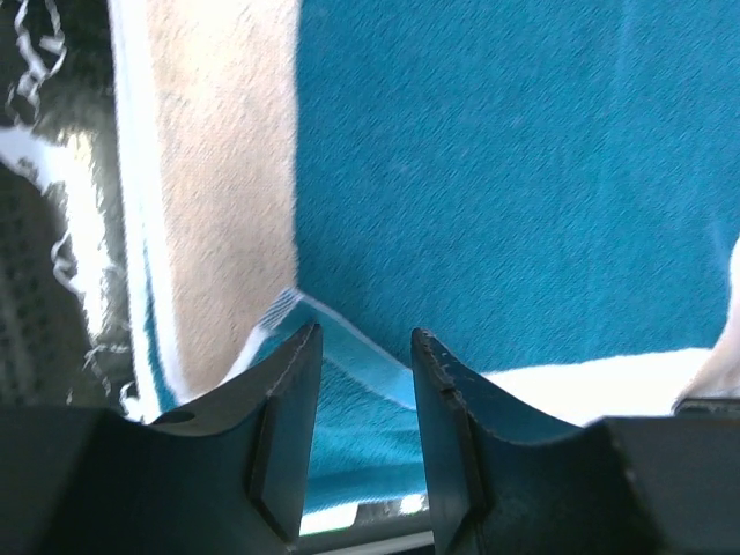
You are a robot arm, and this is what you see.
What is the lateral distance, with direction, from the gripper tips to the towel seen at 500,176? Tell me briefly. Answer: Something like 2.2 inches to the right.
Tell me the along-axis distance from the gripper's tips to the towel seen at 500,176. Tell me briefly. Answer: Roughly 3.0 inches.
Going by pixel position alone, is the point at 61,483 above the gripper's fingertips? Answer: No.
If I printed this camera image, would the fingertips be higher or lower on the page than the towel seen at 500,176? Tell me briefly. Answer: The fingertips are lower in the camera image.
